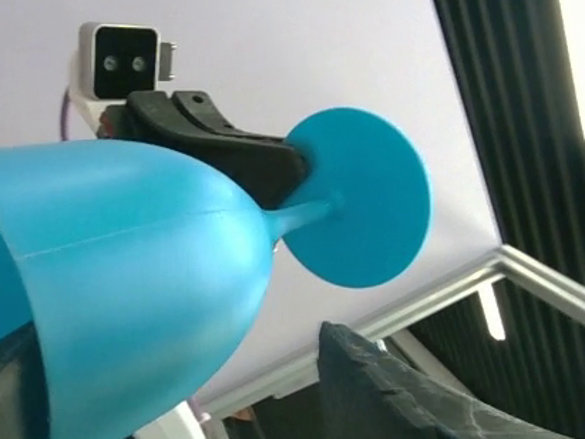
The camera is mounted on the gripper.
Give me the range from the camera to the spot at pixel [232, 107]. A rough figure will do.
Answer:
792 mm
Estimate the distance that separates the spot at pixel [248, 37] and the spot at pixel [535, 277]. A rough figure will do.
Answer:
504 mm
Range to the spot at pixel [302, 288]? A rough figure will do.
Answer:
905 mm
Compute the depth of the spot at pixel [487, 304] in camera coordinates. A rough figure will do.
Answer:
4258 mm
Guess how far the spot at pixel [535, 277] is from the lens. A rough figure will do.
Answer:
893 mm
How far is the spot at pixel [248, 37] from where the picture was taken? A rough figure will do.
Answer:
772 mm
Tell me which of the spot at pixel [221, 136] and the spot at pixel [101, 254] is more distant from the lens.
Answer:
the spot at pixel [221, 136]
How far is the spot at pixel [302, 288] to the spot at pixel [232, 107]? A rough figure will do.
Answer:
283 mm
